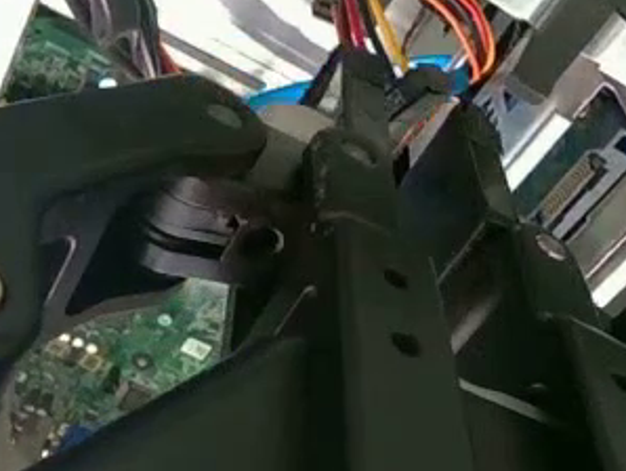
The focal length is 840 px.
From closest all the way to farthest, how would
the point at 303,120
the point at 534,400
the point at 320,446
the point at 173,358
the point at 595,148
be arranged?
the point at 320,446
the point at 534,400
the point at 303,120
the point at 595,148
the point at 173,358

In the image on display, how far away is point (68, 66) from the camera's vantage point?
1.108 feet

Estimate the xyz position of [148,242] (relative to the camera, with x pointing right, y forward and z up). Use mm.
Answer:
(-21, 106, -1)

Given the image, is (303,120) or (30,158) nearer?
(30,158)

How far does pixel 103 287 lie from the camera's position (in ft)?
0.333

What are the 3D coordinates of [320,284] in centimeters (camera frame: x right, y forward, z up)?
(0.1, 9.0, -0.5)

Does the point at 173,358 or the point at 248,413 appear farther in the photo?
the point at 173,358

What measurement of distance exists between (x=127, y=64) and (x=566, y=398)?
21.5 centimetres

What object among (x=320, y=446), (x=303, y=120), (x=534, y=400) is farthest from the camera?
(x=303, y=120)

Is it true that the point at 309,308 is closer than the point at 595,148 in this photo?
Yes

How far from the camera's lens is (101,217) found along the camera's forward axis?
9.4 centimetres

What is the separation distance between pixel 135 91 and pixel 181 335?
1.092ft

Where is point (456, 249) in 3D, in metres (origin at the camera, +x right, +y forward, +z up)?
(0.022, 0.128, -0.002)

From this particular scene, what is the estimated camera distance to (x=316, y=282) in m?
0.092

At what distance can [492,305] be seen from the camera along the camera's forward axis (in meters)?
0.118

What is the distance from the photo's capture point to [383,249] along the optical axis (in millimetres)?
94

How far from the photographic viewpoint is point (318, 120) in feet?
0.410

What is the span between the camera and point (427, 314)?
0.288 ft

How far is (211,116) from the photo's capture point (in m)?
0.108

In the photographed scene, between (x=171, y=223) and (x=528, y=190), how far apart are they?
0.413ft

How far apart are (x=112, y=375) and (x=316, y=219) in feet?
1.213

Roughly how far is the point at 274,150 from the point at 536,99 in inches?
2.89

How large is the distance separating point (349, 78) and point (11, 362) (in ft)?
0.283
